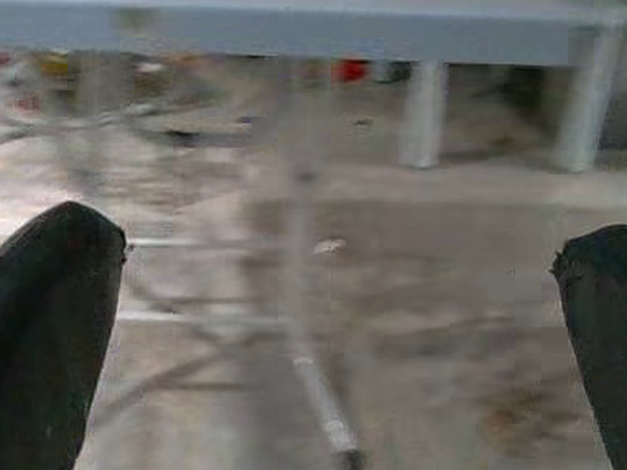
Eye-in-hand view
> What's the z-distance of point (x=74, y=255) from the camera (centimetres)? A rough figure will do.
8 centimetres
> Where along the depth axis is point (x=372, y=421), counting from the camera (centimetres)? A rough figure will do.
108 centimetres
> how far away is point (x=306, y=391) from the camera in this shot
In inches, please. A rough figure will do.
44 inches
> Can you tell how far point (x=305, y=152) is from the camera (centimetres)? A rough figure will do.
101 centimetres
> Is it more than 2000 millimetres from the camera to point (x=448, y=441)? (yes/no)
No
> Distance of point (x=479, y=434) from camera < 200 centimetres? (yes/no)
Yes
